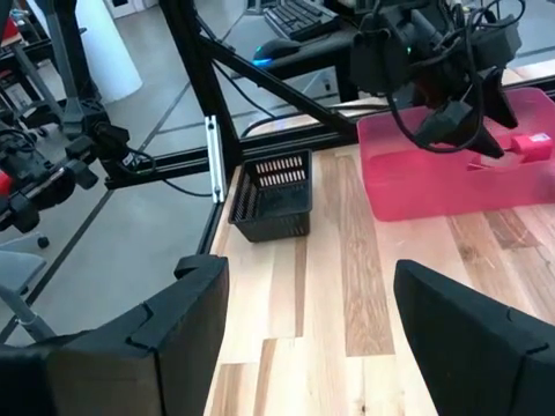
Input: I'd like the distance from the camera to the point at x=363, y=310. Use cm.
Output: roughly 39.4cm
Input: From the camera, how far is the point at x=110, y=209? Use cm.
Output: roughly 248.8cm
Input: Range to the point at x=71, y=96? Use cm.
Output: roughly 62.2cm
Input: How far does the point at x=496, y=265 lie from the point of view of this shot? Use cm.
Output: roughly 39.5cm
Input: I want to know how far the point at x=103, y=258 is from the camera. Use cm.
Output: roughly 207.2cm
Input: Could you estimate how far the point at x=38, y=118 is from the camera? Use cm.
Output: roughly 355.7cm
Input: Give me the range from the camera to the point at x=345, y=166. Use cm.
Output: roughly 61.7cm
